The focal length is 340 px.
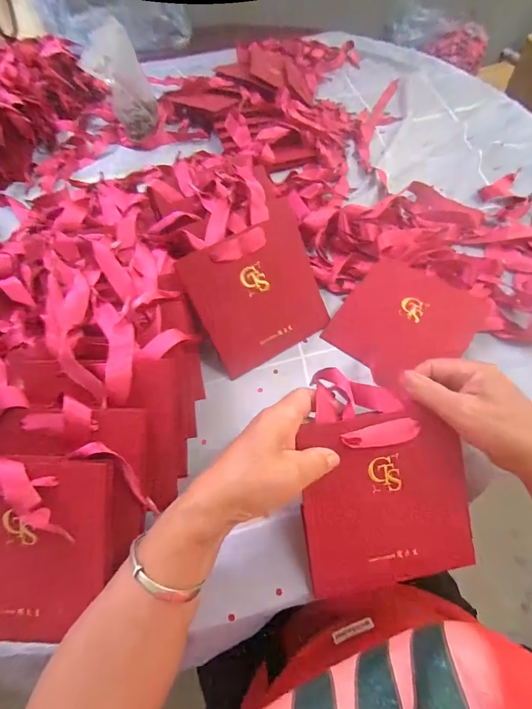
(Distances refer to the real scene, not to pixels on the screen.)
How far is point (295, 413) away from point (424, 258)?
306 mm

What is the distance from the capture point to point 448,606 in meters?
0.42

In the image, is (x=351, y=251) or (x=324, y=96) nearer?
(x=351, y=251)

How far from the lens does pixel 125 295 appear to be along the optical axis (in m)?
0.35

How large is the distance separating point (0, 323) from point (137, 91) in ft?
1.69

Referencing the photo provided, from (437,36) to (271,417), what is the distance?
6.068ft

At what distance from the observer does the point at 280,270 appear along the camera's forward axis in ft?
1.30

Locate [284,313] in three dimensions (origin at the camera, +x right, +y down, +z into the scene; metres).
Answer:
(0.022, -0.047, 0.396)

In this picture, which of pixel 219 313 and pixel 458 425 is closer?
pixel 458 425

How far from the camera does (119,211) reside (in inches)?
17.73

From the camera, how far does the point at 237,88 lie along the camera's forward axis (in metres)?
0.69

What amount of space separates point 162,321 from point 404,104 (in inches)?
28.40

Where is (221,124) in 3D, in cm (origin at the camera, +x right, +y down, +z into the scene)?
(-8.3, -43.0, 64.4)

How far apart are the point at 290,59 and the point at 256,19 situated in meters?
0.77

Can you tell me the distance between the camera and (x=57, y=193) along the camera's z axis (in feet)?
2.00

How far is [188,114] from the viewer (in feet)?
2.45

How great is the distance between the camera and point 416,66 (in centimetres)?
82.1

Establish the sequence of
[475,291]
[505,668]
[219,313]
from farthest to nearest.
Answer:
[475,291], [219,313], [505,668]

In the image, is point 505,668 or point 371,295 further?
point 371,295

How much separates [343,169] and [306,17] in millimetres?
1186

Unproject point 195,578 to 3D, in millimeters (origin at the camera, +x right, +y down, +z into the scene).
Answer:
(-50, 157, 242)

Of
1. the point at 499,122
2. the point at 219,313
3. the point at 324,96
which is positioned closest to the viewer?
the point at 219,313

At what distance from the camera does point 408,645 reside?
0.763 ft
